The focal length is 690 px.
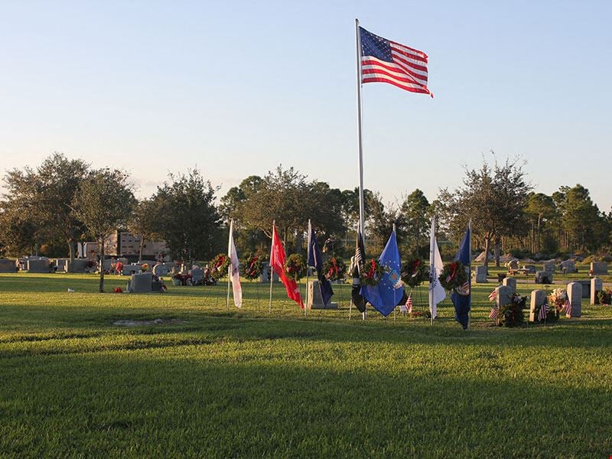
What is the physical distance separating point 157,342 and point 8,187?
162ft

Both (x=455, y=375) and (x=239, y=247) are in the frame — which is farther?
(x=239, y=247)

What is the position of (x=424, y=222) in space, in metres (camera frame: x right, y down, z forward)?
(12.09, -0.74, 70.31)

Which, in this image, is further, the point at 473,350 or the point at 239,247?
the point at 239,247

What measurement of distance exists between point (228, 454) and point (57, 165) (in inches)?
2158

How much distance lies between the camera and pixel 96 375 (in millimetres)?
9070

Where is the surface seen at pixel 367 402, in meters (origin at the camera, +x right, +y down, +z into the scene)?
(0.68, 1.92, 7.66)

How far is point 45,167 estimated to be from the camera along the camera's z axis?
5634 cm

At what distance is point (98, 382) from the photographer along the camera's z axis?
861cm

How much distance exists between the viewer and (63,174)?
56438 mm

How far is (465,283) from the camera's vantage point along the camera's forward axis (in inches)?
624

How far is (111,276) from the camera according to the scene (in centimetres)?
4425

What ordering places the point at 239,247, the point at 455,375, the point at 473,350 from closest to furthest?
the point at 455,375
the point at 473,350
the point at 239,247

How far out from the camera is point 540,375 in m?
9.43

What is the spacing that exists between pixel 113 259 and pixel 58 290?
27.7 m

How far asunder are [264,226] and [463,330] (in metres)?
47.6

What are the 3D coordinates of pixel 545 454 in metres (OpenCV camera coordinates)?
(2.03, 1.91, 5.87)

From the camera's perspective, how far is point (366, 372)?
9492mm

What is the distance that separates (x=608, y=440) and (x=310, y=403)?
299 centimetres

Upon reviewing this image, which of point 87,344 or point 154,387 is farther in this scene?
point 87,344

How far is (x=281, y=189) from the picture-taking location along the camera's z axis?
63.9m

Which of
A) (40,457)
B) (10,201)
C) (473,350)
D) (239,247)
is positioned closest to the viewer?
(40,457)

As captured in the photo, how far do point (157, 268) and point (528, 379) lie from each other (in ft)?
120
